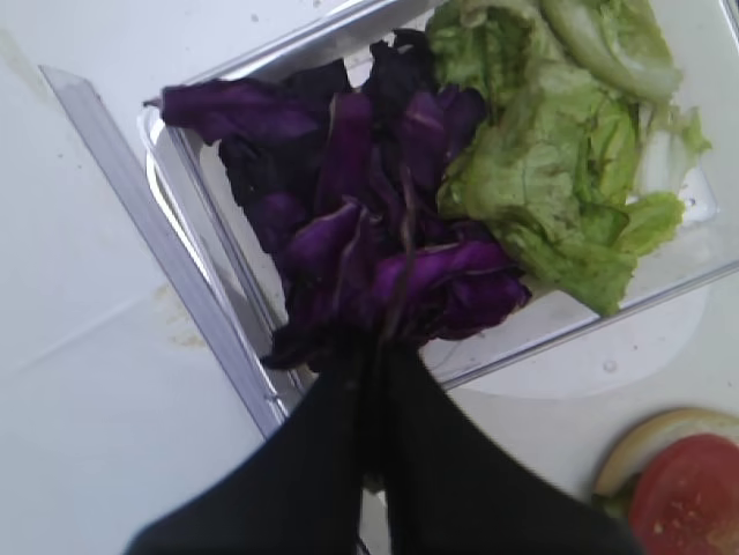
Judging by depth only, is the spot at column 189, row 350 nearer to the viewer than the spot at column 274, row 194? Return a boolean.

False

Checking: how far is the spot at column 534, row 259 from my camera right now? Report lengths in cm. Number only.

20.8

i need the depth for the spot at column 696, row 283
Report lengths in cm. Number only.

24.0

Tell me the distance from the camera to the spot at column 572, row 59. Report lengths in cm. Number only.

21.2

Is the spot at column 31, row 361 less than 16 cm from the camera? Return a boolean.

False

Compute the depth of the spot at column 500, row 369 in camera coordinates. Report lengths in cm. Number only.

24.5

